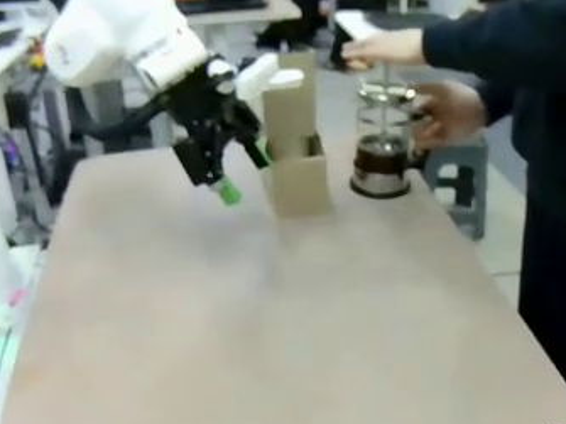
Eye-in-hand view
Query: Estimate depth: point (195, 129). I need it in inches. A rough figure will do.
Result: 29 inches
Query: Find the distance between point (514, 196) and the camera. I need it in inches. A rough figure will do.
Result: 115 inches
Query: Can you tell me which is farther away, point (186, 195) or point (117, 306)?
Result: point (186, 195)
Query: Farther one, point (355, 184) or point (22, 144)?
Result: point (22, 144)
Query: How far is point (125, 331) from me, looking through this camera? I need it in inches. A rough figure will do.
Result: 28 inches
